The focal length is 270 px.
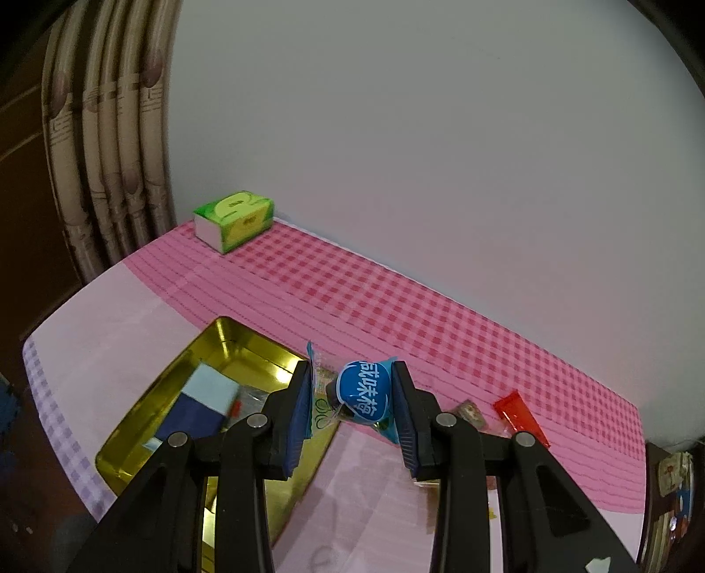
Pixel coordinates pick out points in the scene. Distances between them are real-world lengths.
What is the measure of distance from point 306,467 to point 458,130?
0.469 meters

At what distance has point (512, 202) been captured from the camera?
338mm

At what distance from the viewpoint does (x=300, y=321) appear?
373 mm

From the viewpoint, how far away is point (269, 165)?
0.498 m

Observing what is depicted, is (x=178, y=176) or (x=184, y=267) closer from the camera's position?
(x=184, y=267)

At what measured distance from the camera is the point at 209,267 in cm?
41.1

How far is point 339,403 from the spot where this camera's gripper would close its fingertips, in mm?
30

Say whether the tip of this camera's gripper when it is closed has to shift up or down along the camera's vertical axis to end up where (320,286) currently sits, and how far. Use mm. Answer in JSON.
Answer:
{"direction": "up", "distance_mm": 57}

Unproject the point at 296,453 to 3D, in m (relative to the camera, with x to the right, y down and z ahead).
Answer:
(-0.017, 0.048, 0.073)

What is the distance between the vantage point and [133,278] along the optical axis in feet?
1.164

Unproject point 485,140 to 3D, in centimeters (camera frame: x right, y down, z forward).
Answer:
(19.3, -22.9, 30.6)

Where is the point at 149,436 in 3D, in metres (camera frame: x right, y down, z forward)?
(-0.212, 0.144, 0.198)

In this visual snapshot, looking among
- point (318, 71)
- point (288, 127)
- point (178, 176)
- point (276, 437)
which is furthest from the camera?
point (178, 176)

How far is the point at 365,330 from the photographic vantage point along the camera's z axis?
0.385 metres

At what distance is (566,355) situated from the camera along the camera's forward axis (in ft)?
1.341

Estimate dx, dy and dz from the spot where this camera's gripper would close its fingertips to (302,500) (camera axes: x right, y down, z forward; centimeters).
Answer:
(-4.9, 15.9, 7.9)

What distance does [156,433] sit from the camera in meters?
0.177

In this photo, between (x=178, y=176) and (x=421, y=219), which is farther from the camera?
(x=178, y=176)

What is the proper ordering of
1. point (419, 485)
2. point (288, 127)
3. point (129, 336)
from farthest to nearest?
point (288, 127), point (129, 336), point (419, 485)

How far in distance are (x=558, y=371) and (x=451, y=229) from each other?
341 mm

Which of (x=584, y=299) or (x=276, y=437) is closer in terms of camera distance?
(x=276, y=437)

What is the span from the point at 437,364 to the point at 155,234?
984 millimetres

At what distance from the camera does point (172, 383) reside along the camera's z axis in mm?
232

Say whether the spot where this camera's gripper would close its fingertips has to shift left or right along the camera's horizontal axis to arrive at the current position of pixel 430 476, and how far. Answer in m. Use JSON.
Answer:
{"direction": "right", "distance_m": 0.021}

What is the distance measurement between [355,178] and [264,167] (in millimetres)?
217

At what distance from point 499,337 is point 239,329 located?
41.5cm

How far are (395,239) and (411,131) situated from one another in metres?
0.193
